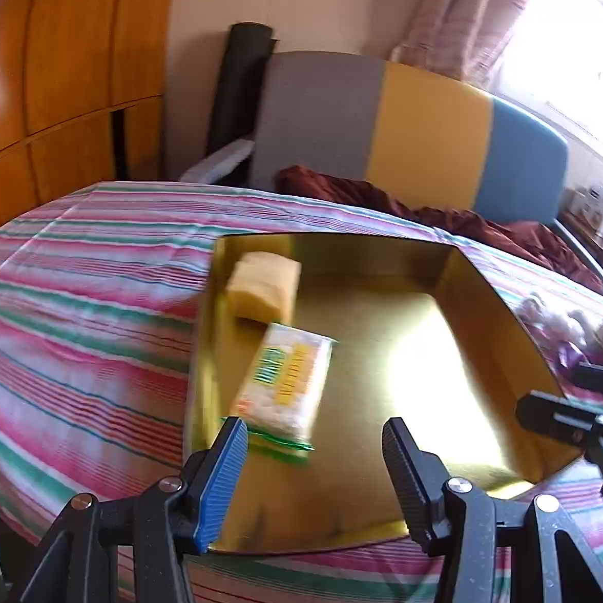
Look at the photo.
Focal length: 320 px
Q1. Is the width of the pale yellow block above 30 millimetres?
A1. Yep.

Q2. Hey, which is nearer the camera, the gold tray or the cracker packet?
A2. The cracker packet.

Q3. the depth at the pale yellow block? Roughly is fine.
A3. About 265 millimetres.

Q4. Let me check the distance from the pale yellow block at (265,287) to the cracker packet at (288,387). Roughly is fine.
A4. About 97 millimetres.

